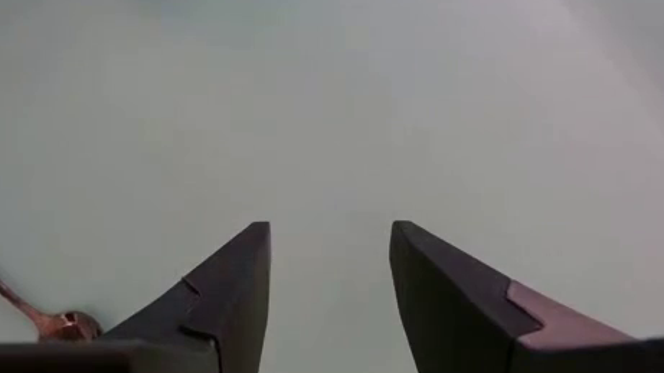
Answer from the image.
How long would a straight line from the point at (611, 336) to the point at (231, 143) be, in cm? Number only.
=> 22.5
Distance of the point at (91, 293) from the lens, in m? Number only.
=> 0.244
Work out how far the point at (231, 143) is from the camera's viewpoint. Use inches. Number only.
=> 10.4
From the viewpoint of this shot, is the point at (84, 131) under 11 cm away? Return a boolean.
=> false
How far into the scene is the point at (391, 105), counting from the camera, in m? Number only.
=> 0.269
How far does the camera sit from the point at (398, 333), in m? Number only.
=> 0.241
